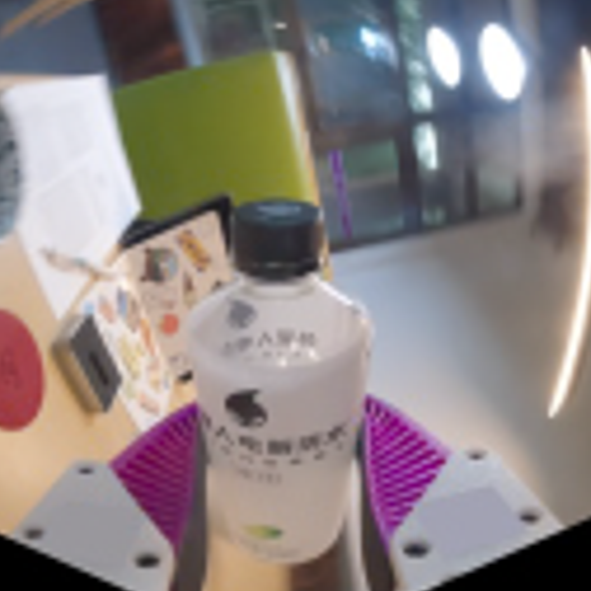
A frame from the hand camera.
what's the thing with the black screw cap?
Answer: a drink bottle
Looking at this photo, what's the depth of pixel (321, 91), in centimeters?
Answer: 264 cm.
Who's farther from the camera here, the red round coaster located at (11, 368) or the lime-green panel located at (208, 143)?
Answer: The lime-green panel.
Depth reading at pixel (208, 105), in centimeters?
Answer: 99 cm.
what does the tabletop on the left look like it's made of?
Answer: light wood
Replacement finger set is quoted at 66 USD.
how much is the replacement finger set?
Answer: 66 USD
Need depth of pixel (415, 307) from the camera. In centimeters, please.
Answer: 252 cm.
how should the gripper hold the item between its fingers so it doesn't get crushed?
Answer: gently, around the body, kept upright
